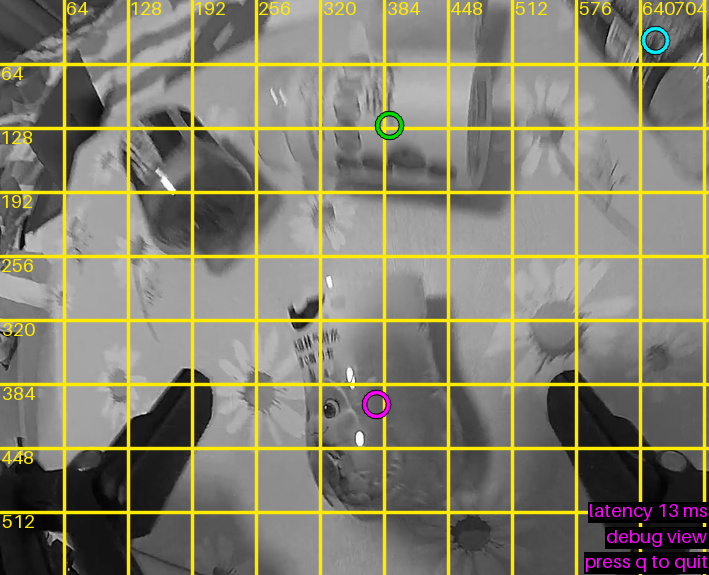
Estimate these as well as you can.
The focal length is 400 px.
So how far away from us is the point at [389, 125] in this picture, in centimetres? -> about 14.7 centimetres
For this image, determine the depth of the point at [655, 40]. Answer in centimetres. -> about 11.4 centimetres
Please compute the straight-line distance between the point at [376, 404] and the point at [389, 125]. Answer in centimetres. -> about 10.4 centimetres
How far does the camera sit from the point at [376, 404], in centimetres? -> about 12.8 centimetres
